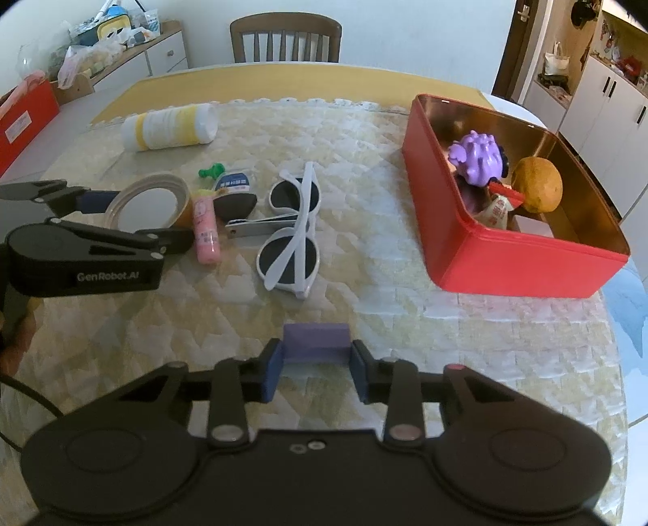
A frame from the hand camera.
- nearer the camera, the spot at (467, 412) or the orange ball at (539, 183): The spot at (467, 412)
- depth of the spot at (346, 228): 22.4 centimeters
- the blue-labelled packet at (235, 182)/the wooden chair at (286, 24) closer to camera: The blue-labelled packet
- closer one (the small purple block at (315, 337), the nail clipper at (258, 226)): The small purple block
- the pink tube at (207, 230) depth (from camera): 19.7 centimeters
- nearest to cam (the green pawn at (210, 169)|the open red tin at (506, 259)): The open red tin
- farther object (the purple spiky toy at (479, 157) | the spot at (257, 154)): The spot at (257, 154)
